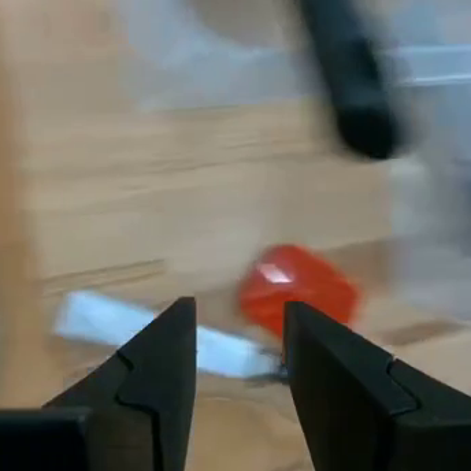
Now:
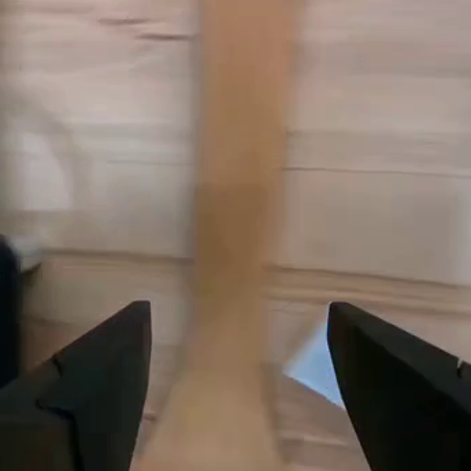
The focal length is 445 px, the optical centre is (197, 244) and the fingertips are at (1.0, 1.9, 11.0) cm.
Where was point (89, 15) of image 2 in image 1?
out of view
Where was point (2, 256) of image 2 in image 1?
out of view
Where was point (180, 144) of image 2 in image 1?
out of view
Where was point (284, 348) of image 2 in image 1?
[49, 322]
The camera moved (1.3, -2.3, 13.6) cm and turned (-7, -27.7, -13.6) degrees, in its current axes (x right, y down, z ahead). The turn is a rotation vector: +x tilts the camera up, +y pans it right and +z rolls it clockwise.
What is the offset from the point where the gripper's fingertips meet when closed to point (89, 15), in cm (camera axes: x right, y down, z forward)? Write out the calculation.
Match in image 1: out of view, so can't triangulate
Depth ≈ 12.9 cm
Right of the camera = (x − centre x) × depth / focal length = (89 − 197) × 12.9 / 445 = -3.1 cm
Down from the camera = (y − centre y) × depth / focal length = (15 − 244) × 12.9 / 445 = -6.6 cm
From the fingertips = (right, down, depth) − fingertips = (-3.1, -6.6, 12.9) − (1.0, 1.9, 11.0) = (-4.1, -8.5, 1.9) cm
Between the fingers? no
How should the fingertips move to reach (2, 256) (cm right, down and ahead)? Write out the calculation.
Match in image 1: out of view, so can't triangulate
Depth ≈ 12.3 cm
Right of the camera = (x − centre x) × depth / focal length = (2 − 197) × 12.3 / 445 = -5.4 cm
Down from the camera = (y − centre y) × depth / focal length = (256 − 244) × 12.3 / 445 = 0.3 cm
From the fingertips = (right, down, depth) − fingertips = (-5.4, 0.3, 12.3) − (1.0, 1.9, 11.0) = (-6.4, -1.6, 1.3) cm
Between the fingers? no
